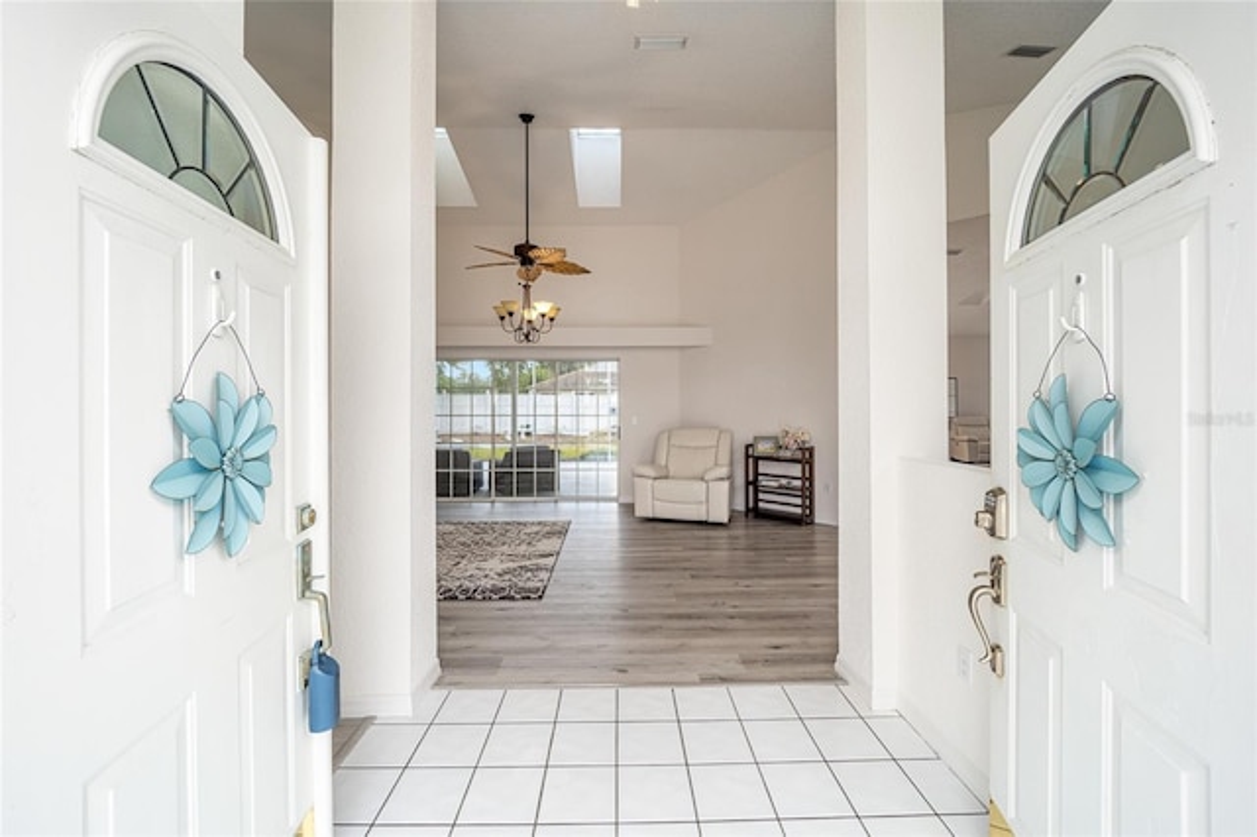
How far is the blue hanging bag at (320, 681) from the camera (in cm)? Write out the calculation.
Endpoints: (321, 640), (321, 733)
Real span ~ 21.5 cm
Span in pixels = 733 - 640 = 93 px
Focal length ~ 600 px
Distance from the camera = focal length * real span / span in pixels = 600 * 21.5 / 93 = 138.7 cm
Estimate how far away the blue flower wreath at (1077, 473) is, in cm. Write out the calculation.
Endpoints: (1058, 375), (1106, 548)
Real span ~ 34.3 cm
Span in pixels = sqrt((1106 - 1058)**2 + (548 - 375)**2) = 180 px
Distance from the camera = focal length * real span / span in pixels = 600 * 34.3 / 180 = 114.3 cm
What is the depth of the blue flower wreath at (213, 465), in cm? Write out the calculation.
Endpoints: (226, 374), (189, 554)
Real span ~ 32.2 cm
Span in pixels = sqrt((226 - 189)**2 + (554 - 374)**2) = 184 px
Distance from the camera = focal length * real span / span in pixels = 600 * 32.2 / 184 = 105.0 cm
